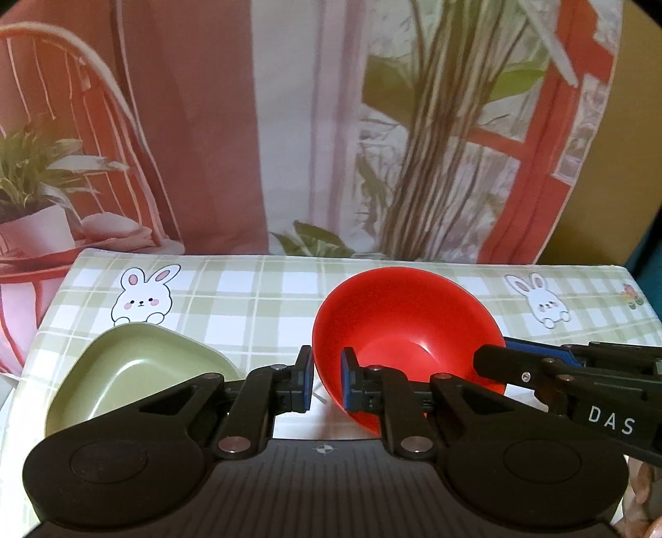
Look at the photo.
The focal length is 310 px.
What is the depth value of the table near (257, 298), in inches? Reply in plain English.
Answer: It's about 11.9 inches away.
Taking depth into account, what's the distance between the green rounded-triangle plate near (137, 368) and the red bowl near (408, 331), in inches? Reply in plain English.
Answer: About 8.5 inches.
Give an estimate of the distance between the table near (257, 298) and point (75, 252). (Unit: inches) Reply in plain English.
Answer: Somewhere around 12.0 inches.
How far from the camera would you say the green rounded-triangle plate near (137, 368) is, in inches? Reply in plain English.
Answer: Somewhere near 8.4 inches.
Point (75, 252) farther than the red bowl near (408, 331) by, in inches? Reply in plain English.
Answer: 5.3 inches.
